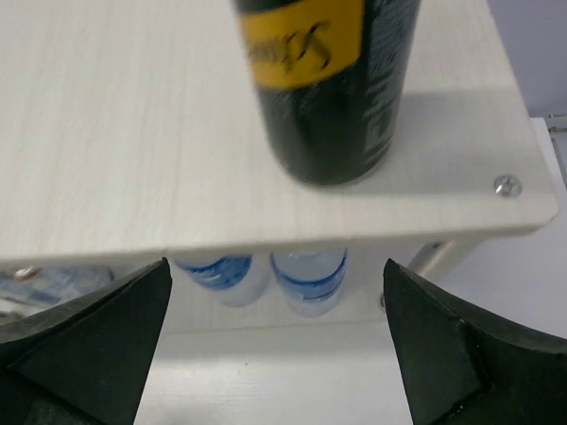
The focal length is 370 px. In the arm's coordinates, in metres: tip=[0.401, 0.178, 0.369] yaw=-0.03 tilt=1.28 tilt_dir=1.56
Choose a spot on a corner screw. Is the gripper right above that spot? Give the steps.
Corner screw: pixel (508, 186)
Spot straight below the gripper: (311, 349)
Offset right in the picture ≈ 0.105 m
Offset up in the picture ≈ 0.041 m
Picture right, in the arm's axes = (cos(yaw), sin(yaw)) = (cos(-0.03), sin(-0.03)) = (1.000, -0.030)
Picture up, in the arm's axes = (-sin(yaw), cos(yaw)) = (0.030, 1.000)
Move = offset right × picture right + offset up × picture up = 0.105 × (1.000, -0.030) + 0.041 × (0.030, 1.000) = (0.106, 0.038) m
New position = tip + move = (0.401, 0.178) + (0.106, 0.038) = (0.507, 0.216) m
Distance to move = √(0.106² + 0.038²) = 0.113 m
Lined up (within 0.02 m)? 0.113 ≥ 0.02, so no
